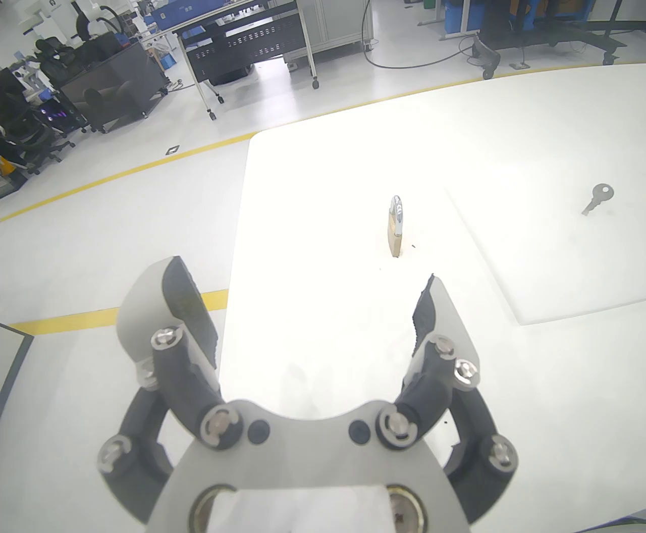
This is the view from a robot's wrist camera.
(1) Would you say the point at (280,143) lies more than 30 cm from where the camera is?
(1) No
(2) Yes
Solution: 2
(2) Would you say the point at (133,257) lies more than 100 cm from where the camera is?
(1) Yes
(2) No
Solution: 1
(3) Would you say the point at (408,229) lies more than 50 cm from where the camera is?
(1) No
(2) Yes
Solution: 1
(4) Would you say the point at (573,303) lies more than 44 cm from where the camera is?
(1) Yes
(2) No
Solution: 2
